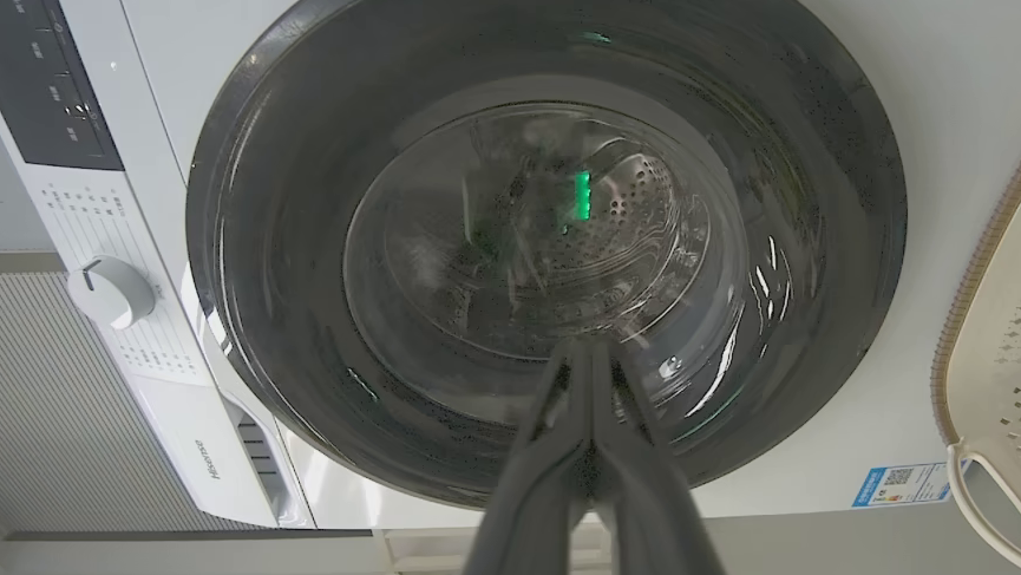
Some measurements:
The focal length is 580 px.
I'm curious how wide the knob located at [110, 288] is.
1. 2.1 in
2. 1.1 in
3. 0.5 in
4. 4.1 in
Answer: 1. 2.1 in
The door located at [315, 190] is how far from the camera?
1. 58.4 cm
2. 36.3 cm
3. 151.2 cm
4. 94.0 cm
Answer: 2. 36.3 cm
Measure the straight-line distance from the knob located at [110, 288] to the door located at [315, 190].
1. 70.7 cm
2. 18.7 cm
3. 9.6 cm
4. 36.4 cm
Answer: 2. 18.7 cm
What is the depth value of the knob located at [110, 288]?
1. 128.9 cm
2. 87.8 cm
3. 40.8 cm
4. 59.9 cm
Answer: 3. 40.8 cm
